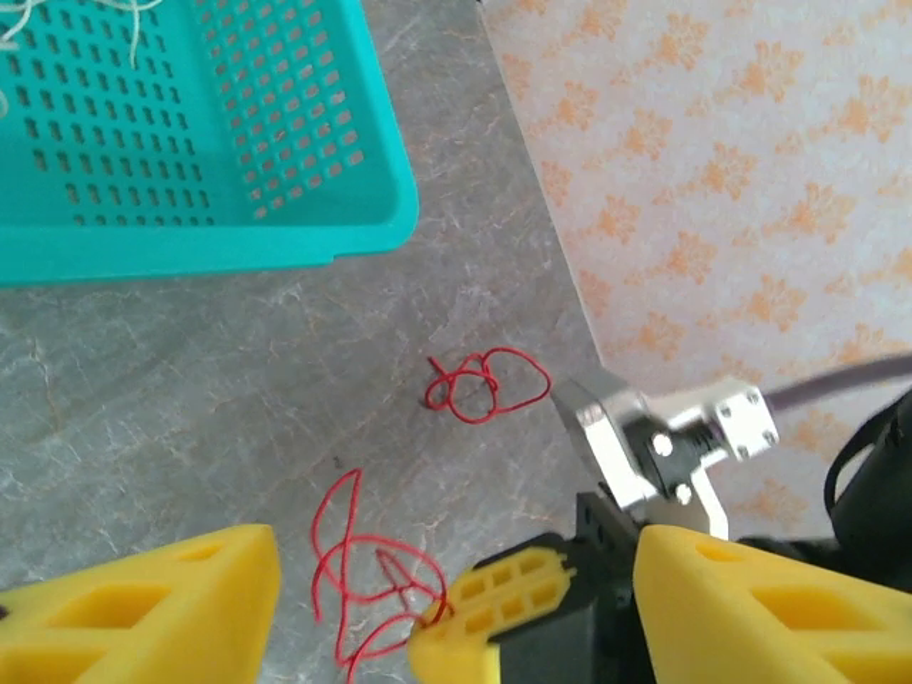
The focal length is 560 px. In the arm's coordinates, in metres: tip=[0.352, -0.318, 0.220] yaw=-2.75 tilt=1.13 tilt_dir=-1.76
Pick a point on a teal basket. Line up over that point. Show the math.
Teal basket: pixel (245, 150)
Going straight down, the gripper lands at: (72, 570)
Error right in the image ≈ 0.026 m
Error up in the image ≈ 0.213 m
Image right, in the arm's axes = (cos(yaw), sin(yaw)) = (cos(-2.75), sin(-2.75)) = (-0.924, -0.382)
Image up, in the arm's axes = (-sin(yaw), cos(yaw)) = (0.382, -0.924)
Move = error right · image right + error up · image up = 0.026 · (-0.924, -0.382) + 0.213 · (0.382, -0.924) = (0.057, -0.207) m
Goal = tip + move = (0.352, -0.318) + (0.057, -0.207) = (0.409, -0.525) m
Length of the move = √(0.057² + (-0.207)²) = 0.215 m
Lined up before moving (within 0.02 m)? 0.215 ≥ 0.02, so no
